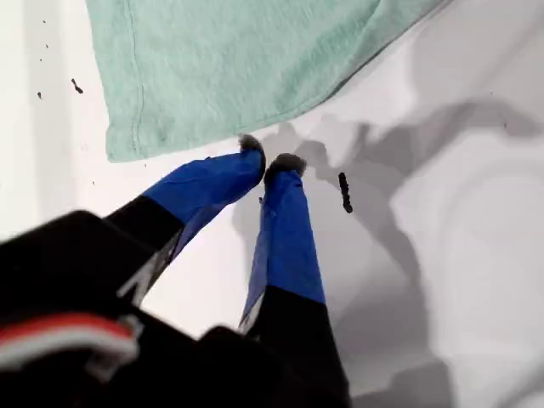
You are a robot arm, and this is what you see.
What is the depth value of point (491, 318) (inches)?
6.6 inches
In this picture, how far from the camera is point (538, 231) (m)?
0.156 meters
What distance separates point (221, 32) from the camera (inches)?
7.9 inches
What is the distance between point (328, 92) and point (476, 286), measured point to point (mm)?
100 millimeters
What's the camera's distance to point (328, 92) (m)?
0.179 meters
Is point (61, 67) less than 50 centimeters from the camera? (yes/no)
yes
